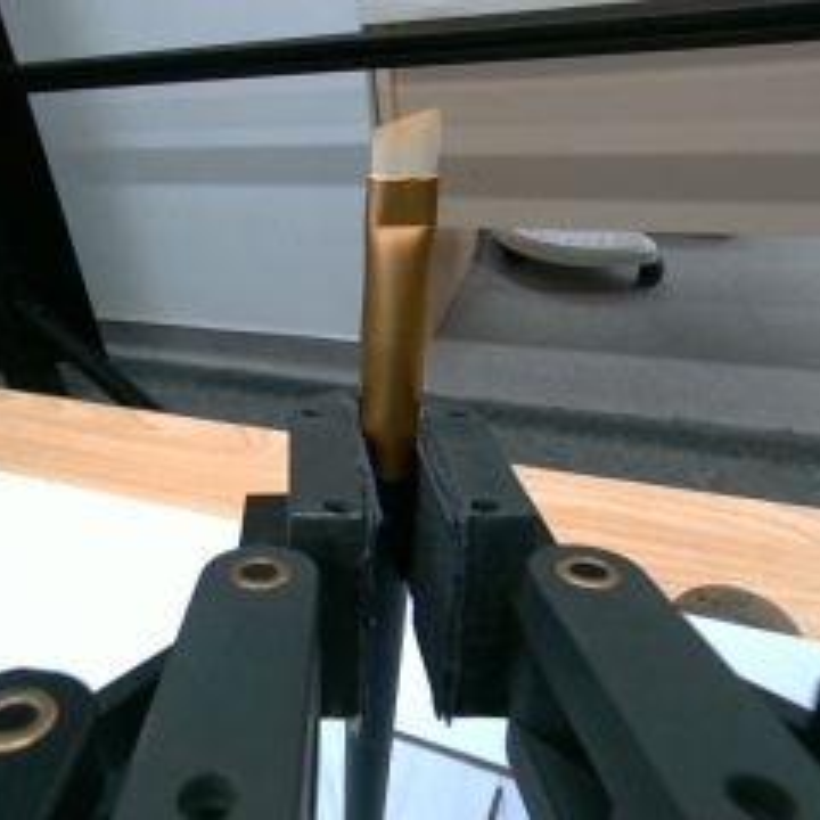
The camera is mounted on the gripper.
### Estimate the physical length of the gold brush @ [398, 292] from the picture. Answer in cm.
About 4.4 centimetres.

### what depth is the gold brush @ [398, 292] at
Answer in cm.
About 9.0 centimetres.

